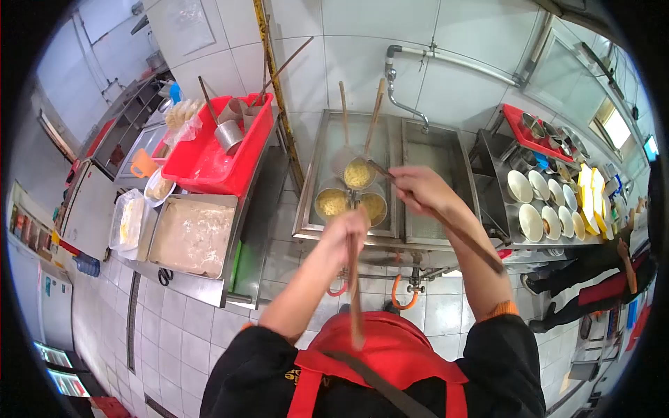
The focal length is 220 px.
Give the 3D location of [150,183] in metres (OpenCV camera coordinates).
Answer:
(-0.806, -0.107, 0.665)

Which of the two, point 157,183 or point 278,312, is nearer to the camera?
point 278,312

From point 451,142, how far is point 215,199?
1.05 metres

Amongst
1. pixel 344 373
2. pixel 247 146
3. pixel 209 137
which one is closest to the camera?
pixel 344 373

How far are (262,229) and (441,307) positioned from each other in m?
1.30

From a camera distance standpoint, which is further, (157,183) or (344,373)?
(157,183)

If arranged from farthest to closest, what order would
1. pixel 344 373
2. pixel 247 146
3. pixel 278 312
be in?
pixel 247 146, pixel 278 312, pixel 344 373

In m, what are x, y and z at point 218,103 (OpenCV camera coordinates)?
(-0.512, -0.456, 0.749)

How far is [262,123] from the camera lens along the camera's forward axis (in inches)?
27.22

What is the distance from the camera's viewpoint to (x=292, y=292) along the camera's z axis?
1.145ft

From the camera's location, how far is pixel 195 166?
748 millimetres

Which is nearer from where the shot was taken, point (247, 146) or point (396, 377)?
point (396, 377)

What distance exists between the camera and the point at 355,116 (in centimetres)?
81.7

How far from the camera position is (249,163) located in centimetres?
68.5

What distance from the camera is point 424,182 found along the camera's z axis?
31.2cm

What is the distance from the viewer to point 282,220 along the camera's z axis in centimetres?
159.5

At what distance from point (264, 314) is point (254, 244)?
598 millimetres

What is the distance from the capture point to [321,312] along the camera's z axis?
1296mm

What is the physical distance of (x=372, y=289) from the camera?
1305 mm

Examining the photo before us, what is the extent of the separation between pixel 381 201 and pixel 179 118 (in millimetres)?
972

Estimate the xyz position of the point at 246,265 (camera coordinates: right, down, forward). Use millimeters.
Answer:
(-398, 252, 868)

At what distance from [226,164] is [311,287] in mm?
643

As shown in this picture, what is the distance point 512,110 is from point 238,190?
3.708 ft
